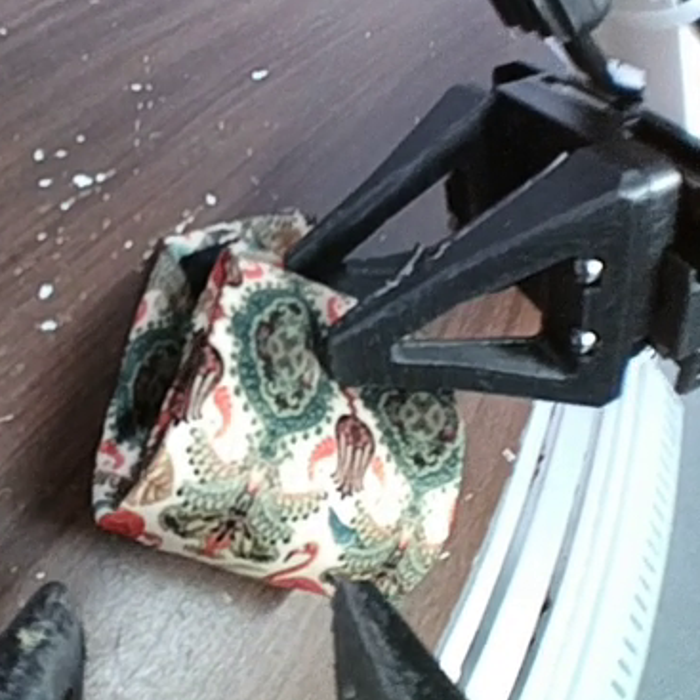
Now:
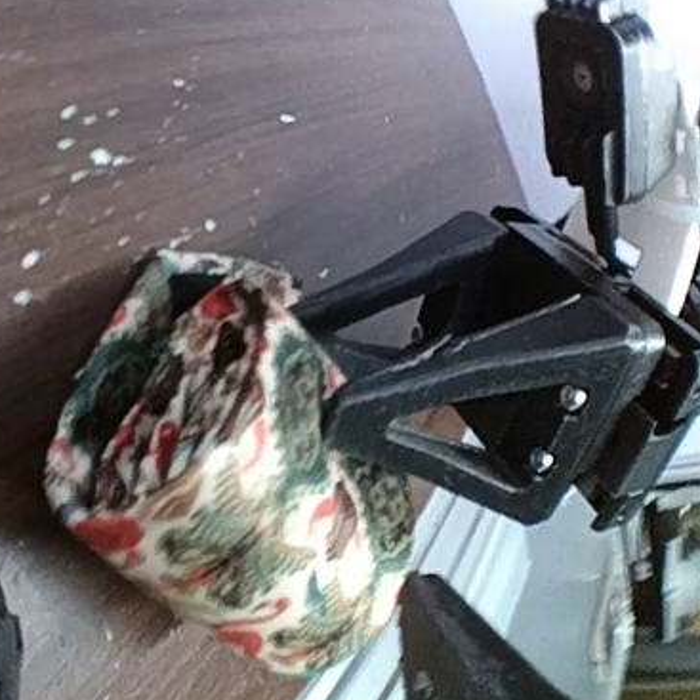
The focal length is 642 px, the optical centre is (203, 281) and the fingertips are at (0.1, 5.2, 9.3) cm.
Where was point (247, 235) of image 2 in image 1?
[252, 194]
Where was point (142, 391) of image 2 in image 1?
[176, 373]
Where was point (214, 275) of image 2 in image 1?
[225, 243]
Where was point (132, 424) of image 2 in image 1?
[168, 399]
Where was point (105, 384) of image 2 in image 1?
[141, 377]
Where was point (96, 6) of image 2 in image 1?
[34, 54]
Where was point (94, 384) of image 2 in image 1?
[130, 380]
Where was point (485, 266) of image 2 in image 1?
[481, 141]
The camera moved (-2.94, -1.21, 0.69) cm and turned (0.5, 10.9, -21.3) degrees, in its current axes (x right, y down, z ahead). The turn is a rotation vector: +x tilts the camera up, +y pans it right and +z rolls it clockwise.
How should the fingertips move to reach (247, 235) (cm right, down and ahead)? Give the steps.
Same point in image 1: (252, 194)
Lens distortion: small
With the camera's turn undone = (252, 194) rotated by (-0.5, -10.9, 21.3) degrees = (160, 201)
Disparity in x = 160 - 247 = -87 px
Pixels from centre = 160 - 203 = -43 px
Depth = (focal length * move right - pixels from centre * move ahead) / disparity = (642 * (-2.94) - (-43) * 0.69) / (-87) = (-1887.48 - (-29.67)) / (-87) = -1857.81 / (-87) = 21.4 cm
Right of the camera = (x - centre x) * depth / focal length = (247 - 203) * 21.4 / 642 = 1.5 cm
Down from the camera = (y - centre y) * depth / focal length = (235 - 281) * 21.4 / 642 = -1.5 cm
Offset = (right, down, depth) - fingertips = (1.5, -1.5, 21.4) - (0.1, 5.2, 9.3) = (1.4, -6.7, 12.1) cm
Between the fingers? no
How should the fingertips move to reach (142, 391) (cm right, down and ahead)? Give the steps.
Same point in image 1: (176, 373)
Lens distortion: small
With the camera's turn undone = (176, 373) rotated by (-0.5, -10.9, 21.3) degrees = (20, 342)
Disparity in x = 20 - 142 = -122 px
Pixels from centre = 20 - 203 = -183 px
Depth = (focal length * move right - pixels from centre * move ahead) / disparity = (642 * (-2.94) - (-183) * 0.69) / (-122) = (-1887.48 - (-126.27)) / (-122) = -1761.21 / (-122) = 14.4 cm
Right of the camera = (x - centre x) * depth / focal length = (142 - 203) * 14.4 / 642 = -1.4 cm
Down from the camera = (y - centre y) * depth / focal length = (391 - 281) * 14.4 / 642 = 2.5 cm
Offset = (right, down, depth) - fingertips = (-1.4, 2.5, 14.4) - (0.1, 5.2, 9.3) = (-1.5, -2.7, 5.1) cm
Between the fingers? no
